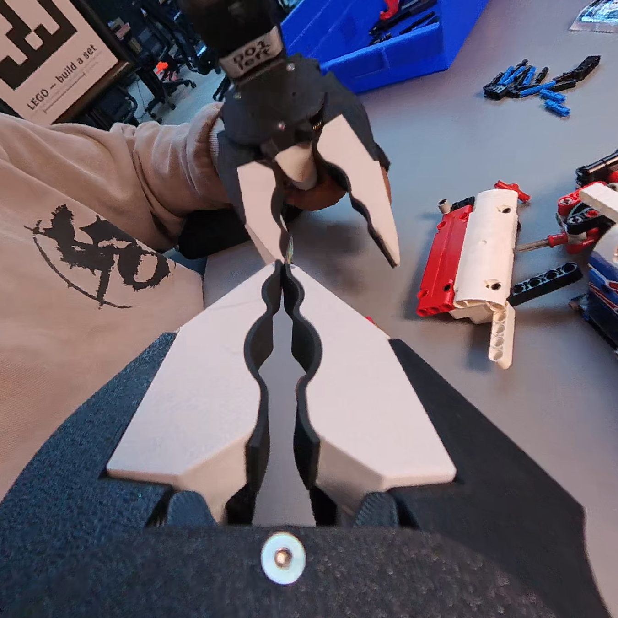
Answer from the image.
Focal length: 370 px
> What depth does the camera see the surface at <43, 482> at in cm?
6.0 cm.
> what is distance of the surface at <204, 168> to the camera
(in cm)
36.8 cm.
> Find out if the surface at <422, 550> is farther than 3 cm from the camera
Yes.
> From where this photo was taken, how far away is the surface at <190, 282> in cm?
37.8 cm.
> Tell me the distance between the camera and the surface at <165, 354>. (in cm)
8.7 cm.
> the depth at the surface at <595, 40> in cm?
32.1 cm.
